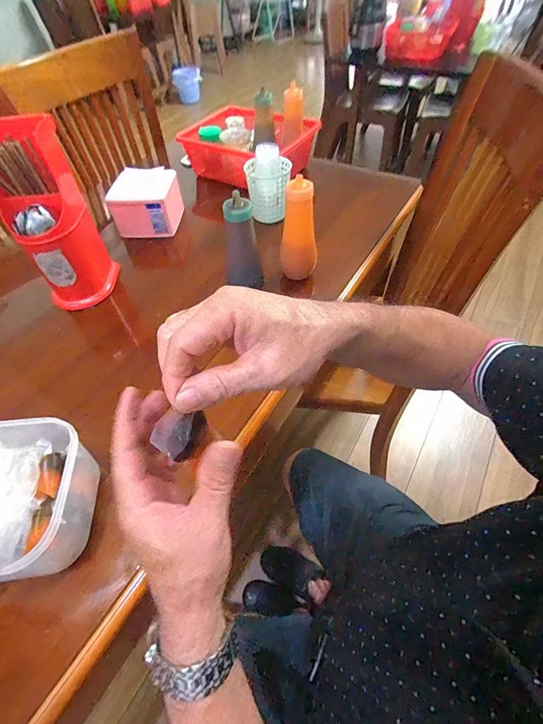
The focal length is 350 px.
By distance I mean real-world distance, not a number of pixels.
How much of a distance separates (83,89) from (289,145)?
20.95 inches

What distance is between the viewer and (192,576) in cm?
22.1

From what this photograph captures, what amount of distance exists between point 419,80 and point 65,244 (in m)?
2.497

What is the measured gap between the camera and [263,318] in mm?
223

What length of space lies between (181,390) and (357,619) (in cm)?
27.7

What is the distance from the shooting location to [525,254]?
1481 millimetres

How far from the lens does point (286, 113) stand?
0.828m

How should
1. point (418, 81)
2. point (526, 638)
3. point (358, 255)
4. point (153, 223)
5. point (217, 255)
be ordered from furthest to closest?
point (418, 81) > point (358, 255) > point (217, 255) > point (153, 223) > point (526, 638)

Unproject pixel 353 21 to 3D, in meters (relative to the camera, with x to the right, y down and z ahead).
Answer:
(0.353, -1.468, 1.520)

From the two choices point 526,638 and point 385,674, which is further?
point 385,674

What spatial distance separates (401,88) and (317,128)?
176.0 centimetres

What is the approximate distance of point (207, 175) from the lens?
0.906m

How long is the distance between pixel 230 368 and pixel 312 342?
0.057 m

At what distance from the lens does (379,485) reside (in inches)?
25.43

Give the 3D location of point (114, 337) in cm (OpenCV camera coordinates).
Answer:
(-36.6, -5.7, 80.3)

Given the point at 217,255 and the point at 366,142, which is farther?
the point at 366,142

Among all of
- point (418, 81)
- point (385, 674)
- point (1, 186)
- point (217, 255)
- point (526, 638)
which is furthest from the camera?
point (418, 81)

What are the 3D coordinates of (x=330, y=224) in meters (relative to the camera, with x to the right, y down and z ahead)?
(0.184, -0.431, 1.100)

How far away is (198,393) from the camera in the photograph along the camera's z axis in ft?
0.745

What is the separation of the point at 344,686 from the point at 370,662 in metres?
0.033

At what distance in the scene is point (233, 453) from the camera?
224 mm

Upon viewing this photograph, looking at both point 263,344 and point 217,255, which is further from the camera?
point 217,255

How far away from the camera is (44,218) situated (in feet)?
1.762
